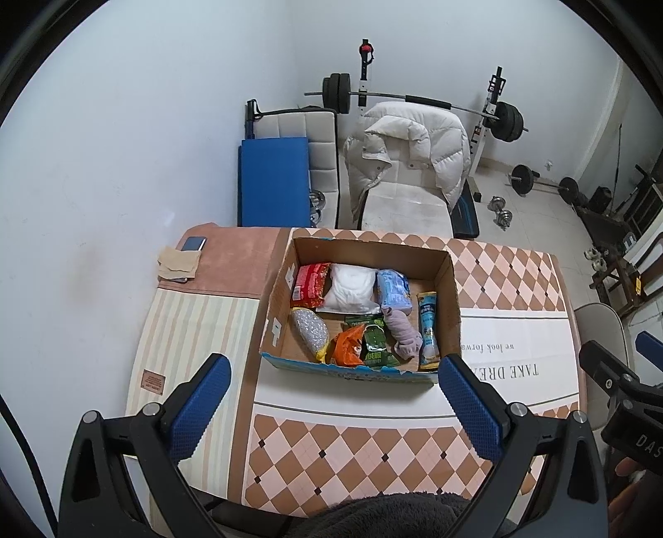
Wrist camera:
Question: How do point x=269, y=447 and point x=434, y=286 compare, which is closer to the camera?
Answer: point x=269, y=447

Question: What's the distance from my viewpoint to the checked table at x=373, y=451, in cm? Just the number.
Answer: 39.4

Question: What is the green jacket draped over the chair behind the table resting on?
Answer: The jacket is white, not green, and it is draped over a chair.

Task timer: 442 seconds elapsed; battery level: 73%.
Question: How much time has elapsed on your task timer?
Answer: 442 seconds

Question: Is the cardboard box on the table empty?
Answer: No, it holds several items.

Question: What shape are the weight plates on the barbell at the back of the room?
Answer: Round

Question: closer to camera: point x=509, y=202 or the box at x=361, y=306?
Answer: box at x=361, y=306

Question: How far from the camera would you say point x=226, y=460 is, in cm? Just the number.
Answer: 38.0

